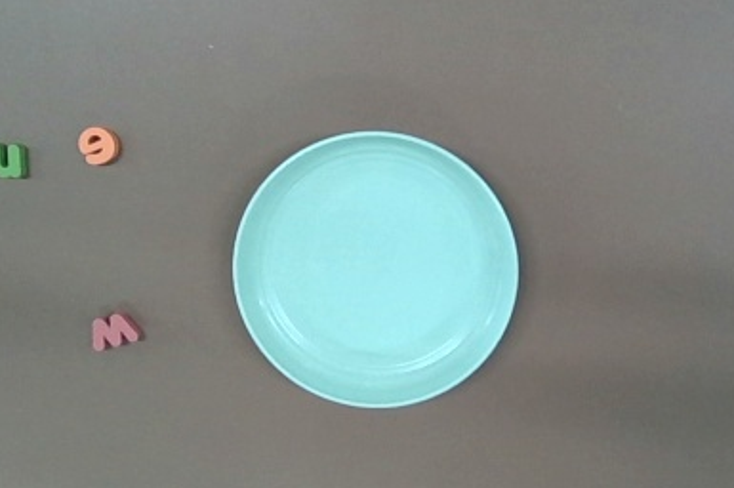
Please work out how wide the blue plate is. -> Roughly 19.9 cm.
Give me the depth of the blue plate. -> 53.0 cm or so.
